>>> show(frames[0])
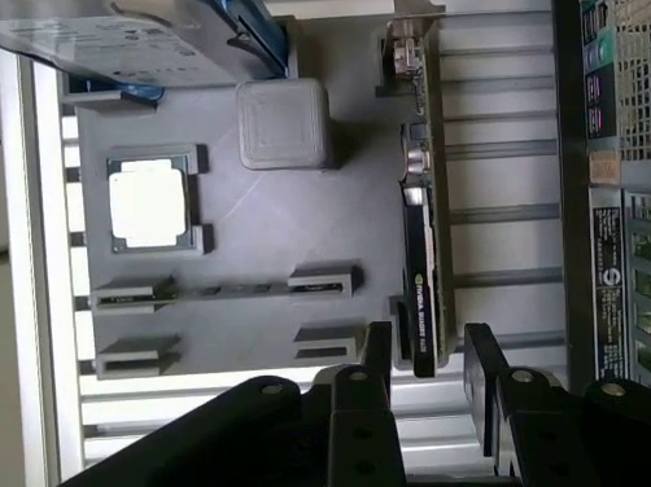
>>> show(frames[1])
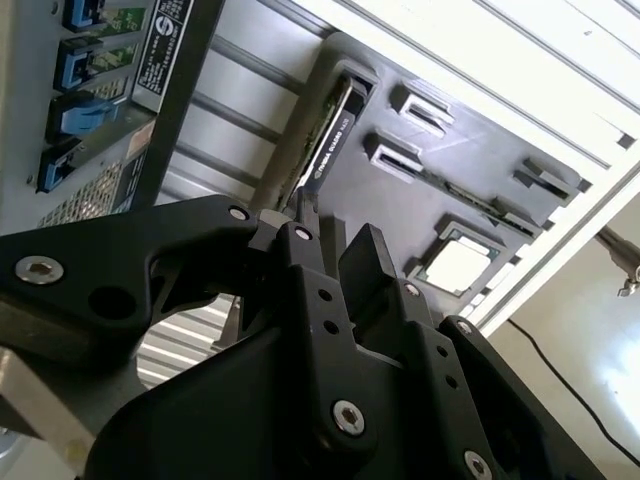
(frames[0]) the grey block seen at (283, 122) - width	29 mm.
